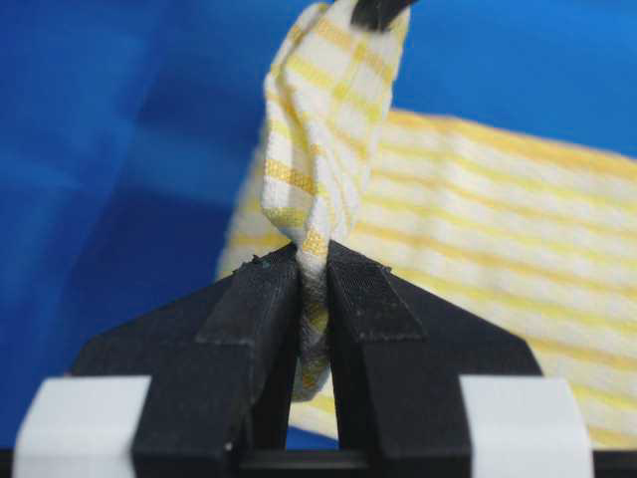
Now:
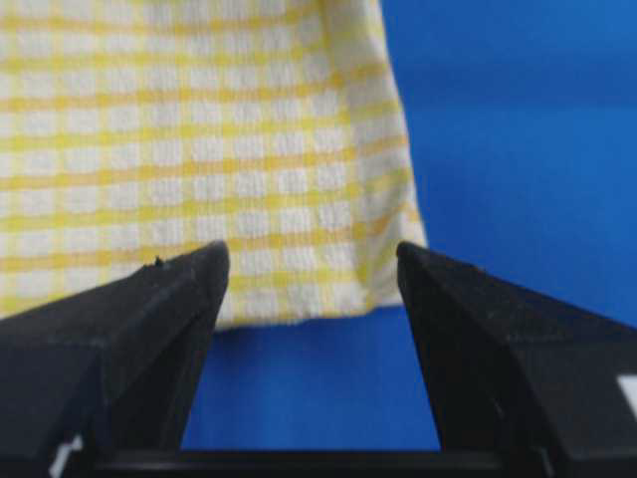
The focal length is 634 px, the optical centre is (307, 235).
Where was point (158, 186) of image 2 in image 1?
out of view
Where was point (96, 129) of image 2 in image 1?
out of view
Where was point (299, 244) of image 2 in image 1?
out of view
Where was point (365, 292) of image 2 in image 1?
out of view
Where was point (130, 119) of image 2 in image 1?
out of view
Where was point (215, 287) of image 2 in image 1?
on the gripper
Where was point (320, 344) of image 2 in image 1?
out of view
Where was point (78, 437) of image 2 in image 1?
on the gripper
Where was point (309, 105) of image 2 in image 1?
out of view
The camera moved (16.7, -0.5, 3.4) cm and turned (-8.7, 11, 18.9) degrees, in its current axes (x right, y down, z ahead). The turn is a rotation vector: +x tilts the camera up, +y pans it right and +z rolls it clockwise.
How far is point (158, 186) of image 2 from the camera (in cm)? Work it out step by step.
Match in image 1: out of view, so can't triangulate
Depth by eye ~ 20.4 cm
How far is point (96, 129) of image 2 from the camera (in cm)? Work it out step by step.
Match in image 1: out of view, so can't triangulate
Depth by eye ~ 20.7 cm
